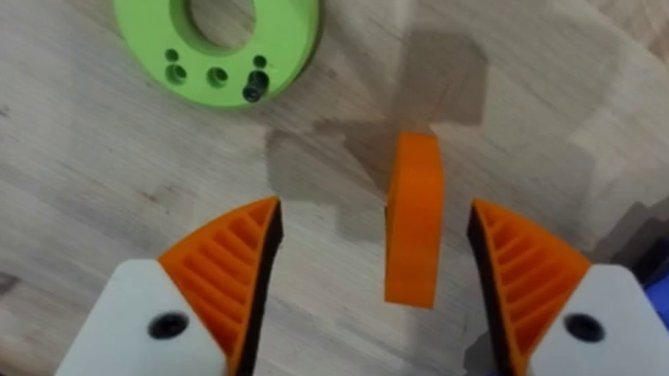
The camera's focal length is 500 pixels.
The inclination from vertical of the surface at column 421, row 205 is 34 deg.
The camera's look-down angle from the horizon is 63 deg.
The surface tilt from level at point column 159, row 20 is 2 deg.
